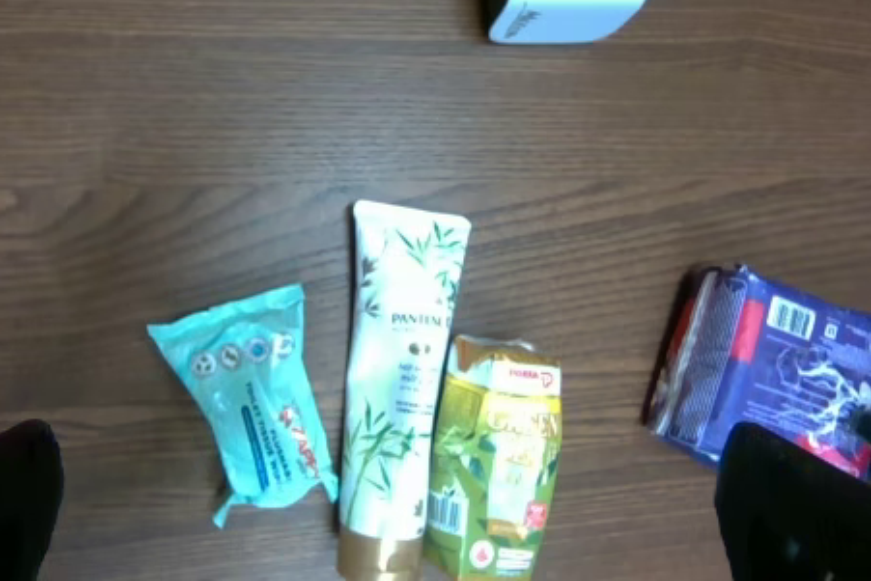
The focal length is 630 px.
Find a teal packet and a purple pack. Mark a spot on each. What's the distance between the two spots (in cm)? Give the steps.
Teal packet: at (232, 348), depth: about 34.3 cm
Purple pack: at (783, 358), depth: about 38.2 cm
Offset across the image: about 32.9 cm
Depth offset = 38.2 - 34.3 = 3.9 cm
Total distance = sqrt(offset across the image^2 + depth offset^2) = sqrt(32.9^2 + 3.9^2) = 33.1 cm
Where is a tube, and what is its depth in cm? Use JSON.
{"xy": [408, 240], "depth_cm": 37.4}
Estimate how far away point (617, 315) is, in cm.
42.3
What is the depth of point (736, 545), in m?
0.08
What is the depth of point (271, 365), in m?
0.35
